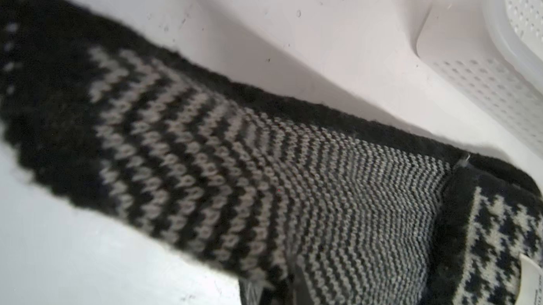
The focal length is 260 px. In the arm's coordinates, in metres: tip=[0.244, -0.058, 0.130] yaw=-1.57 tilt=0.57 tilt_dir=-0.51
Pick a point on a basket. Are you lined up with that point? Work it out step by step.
Basket: at (538, 32)
Going straight down, the gripper lands at: (237, 200)
Error right in the picture: about 0.336 m
Error up in the picture: about 0.154 m
Picture right, in the arm's axes = (cos(yaw), sin(yaw)) = (cos(-1.57), sin(-1.57)) = (0.001, -1.000)
Picture up, in the arm's axes = (-sin(yaw), cos(yaw)) = (1.000, 0.001)
Move = error right * picture right + error up * picture up = 0.336 * (0.001, -1.000) + 0.154 * (1.000, 0.001) = (0.154, -0.336) m
Target = tip + move = (0.244, -0.058) + (0.154, -0.336) = (0.398, -0.394) m
Distance to move = sqrt(0.154^2 + (-0.336)^2) = 0.370 m
Lined up (within 0.02 m)? 0.370 >= 0.02, so no
